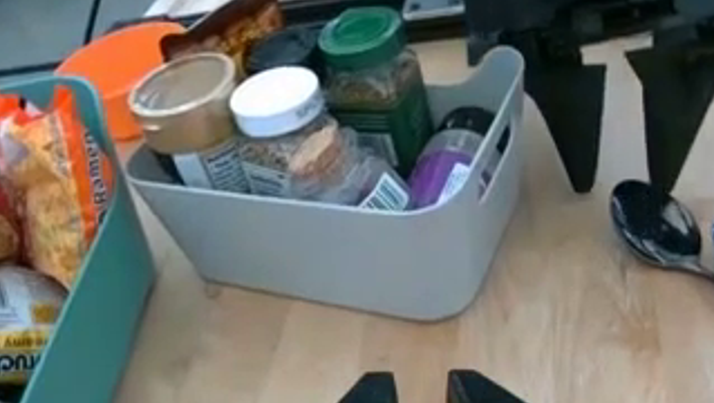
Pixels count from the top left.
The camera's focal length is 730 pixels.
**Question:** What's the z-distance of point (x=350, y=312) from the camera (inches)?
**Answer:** 15.1 in

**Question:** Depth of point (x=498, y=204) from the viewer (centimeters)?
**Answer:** 37.1 cm

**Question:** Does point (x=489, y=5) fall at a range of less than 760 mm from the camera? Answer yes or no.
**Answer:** yes

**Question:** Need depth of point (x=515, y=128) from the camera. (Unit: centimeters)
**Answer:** 38.0 cm

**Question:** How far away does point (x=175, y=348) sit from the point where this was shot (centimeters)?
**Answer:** 39.4 cm

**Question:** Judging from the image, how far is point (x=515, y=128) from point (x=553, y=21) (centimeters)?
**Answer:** 5.5 cm

